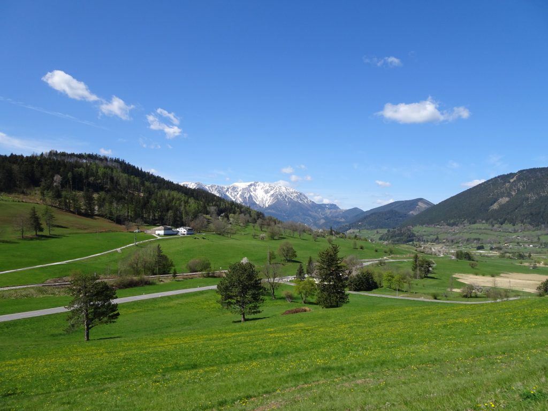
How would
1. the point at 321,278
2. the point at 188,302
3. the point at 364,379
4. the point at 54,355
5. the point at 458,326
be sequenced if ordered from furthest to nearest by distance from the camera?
the point at 188,302, the point at 321,278, the point at 54,355, the point at 458,326, the point at 364,379

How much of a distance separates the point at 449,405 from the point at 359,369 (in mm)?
8910

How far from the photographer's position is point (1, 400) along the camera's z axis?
57.3ft

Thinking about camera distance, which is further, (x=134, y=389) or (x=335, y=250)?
(x=335, y=250)

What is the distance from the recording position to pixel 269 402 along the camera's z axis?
44.6ft

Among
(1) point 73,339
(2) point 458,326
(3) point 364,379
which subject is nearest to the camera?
(3) point 364,379

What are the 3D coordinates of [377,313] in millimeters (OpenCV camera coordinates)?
(15547, 16274, 44219)

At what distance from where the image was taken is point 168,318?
59.8 m

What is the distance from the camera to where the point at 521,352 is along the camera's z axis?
15.8m

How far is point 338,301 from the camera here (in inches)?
2441

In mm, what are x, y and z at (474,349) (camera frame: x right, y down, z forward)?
(12237, 8806, 17891)

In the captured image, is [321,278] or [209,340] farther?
[321,278]

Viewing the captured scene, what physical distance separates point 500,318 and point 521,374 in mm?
22646

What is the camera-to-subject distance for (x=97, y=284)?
158ft

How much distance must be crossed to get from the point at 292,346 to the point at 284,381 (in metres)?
9.15

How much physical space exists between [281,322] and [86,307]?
30.9m

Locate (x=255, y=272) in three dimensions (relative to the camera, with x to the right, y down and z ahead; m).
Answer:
(-4.28, 15.01, 66.00)

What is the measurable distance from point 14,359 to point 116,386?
20690 mm

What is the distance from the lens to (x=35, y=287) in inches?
3014

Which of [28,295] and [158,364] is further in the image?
[28,295]

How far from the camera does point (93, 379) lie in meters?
20.8

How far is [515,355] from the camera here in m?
15.6

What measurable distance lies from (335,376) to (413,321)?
2034 centimetres
